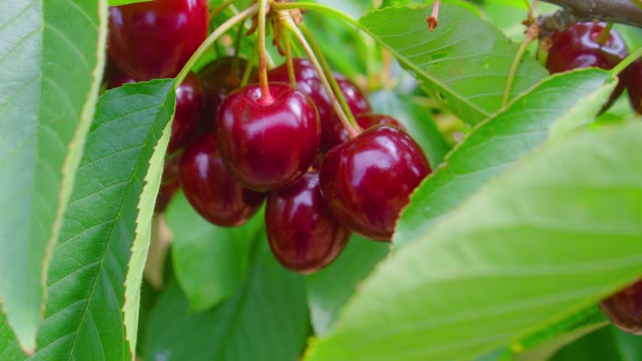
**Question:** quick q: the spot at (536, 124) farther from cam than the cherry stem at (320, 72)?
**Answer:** No.

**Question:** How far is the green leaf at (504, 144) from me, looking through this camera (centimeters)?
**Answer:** Roughly 19.6 centimeters.

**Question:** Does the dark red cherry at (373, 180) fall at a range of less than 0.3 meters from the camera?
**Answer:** Yes.

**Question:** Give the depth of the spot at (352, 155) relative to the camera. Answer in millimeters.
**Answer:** Roughly 217 millimeters.

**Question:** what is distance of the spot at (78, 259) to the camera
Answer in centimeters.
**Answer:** Roughly 20.8 centimeters.

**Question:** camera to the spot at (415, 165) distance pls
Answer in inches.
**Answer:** Roughly 8.6 inches.

